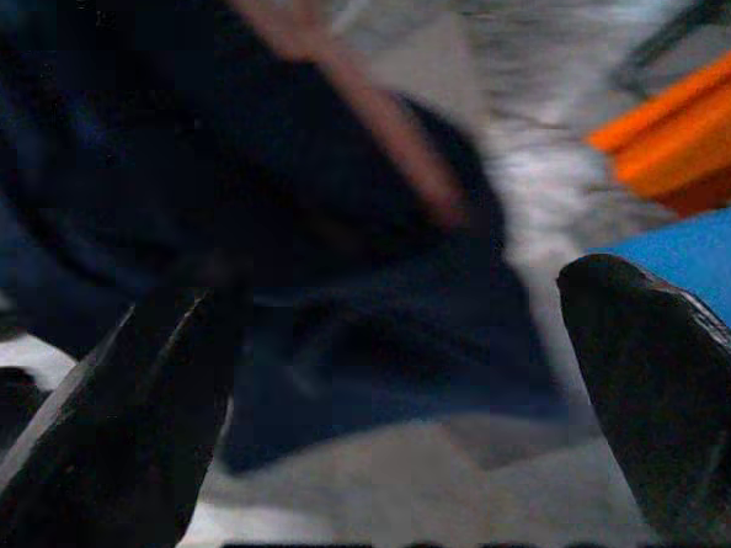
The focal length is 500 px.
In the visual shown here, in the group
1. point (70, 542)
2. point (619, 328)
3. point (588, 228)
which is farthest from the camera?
point (588, 228)

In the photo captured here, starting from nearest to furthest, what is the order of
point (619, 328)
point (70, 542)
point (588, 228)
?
1. point (70, 542)
2. point (619, 328)
3. point (588, 228)

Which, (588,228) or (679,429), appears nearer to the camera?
(679,429)

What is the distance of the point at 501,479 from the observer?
84.6 cm

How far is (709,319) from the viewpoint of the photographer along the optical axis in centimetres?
6.8

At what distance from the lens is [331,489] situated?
776mm

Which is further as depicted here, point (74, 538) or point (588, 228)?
point (588, 228)

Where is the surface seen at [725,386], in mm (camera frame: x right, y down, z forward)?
(45, 14, 62)

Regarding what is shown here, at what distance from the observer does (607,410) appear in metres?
0.08

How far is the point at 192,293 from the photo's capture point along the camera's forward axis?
7.5cm

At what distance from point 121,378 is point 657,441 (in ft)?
0.24

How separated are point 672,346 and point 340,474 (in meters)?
0.78

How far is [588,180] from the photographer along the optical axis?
3.220 feet

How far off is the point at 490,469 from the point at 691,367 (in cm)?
85.8

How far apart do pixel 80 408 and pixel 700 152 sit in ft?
2.58

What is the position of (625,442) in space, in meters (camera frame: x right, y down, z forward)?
(0.041, 0.027, 0.078)

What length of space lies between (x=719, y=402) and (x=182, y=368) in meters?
0.07

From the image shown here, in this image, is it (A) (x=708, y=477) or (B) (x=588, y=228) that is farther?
(B) (x=588, y=228)

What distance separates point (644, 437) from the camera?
74mm

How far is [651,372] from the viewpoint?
0.07 meters

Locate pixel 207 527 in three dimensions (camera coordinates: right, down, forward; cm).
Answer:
(-22.8, 36.5, 72.6)

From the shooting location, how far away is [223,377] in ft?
0.27
